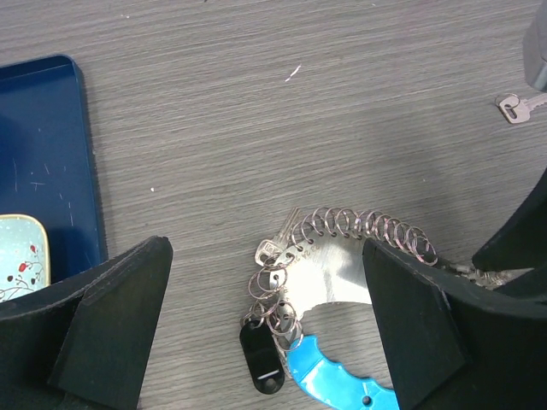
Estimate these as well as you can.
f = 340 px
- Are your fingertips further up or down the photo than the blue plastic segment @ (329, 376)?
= up
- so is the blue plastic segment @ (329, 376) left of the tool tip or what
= no
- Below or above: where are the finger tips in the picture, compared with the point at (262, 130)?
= below
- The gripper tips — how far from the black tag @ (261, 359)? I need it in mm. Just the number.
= 112
